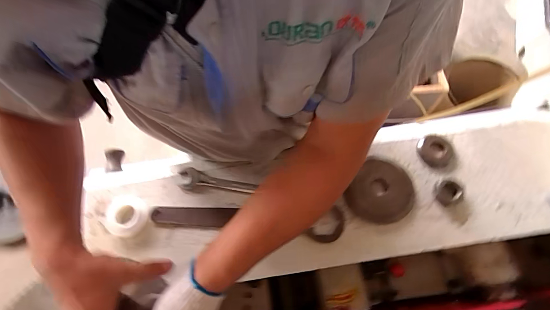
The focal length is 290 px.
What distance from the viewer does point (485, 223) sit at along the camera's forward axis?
514mm

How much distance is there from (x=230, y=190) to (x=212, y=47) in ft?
1.201

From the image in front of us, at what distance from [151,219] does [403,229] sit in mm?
450

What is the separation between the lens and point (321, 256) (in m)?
0.489

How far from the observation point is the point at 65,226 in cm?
36.2

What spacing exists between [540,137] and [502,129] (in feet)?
0.223

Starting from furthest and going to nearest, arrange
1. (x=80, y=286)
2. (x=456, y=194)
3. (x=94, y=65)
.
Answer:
1. (x=456, y=194)
2. (x=80, y=286)
3. (x=94, y=65)

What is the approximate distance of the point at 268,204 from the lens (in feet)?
1.201

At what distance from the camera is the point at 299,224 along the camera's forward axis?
358 millimetres

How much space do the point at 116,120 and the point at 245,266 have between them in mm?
673

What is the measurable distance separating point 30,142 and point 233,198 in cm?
30.3

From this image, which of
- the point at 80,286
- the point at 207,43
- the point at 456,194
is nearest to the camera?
the point at 207,43

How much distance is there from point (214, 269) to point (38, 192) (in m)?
0.235

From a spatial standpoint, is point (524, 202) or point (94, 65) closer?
point (94, 65)

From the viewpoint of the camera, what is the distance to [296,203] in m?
0.357

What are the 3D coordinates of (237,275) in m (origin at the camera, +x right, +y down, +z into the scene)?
(-0.044, 0.143, 0.347)

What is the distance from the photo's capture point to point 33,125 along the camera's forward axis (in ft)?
1.210

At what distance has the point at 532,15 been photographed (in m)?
0.640

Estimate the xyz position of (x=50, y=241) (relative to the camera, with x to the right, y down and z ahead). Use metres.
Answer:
(-0.265, 0.101, 0.343)

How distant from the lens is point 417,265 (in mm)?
703

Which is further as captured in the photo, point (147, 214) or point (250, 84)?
point (147, 214)

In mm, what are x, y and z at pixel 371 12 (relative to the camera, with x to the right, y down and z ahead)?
(70, -102, 210)

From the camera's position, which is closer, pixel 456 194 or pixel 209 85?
pixel 209 85
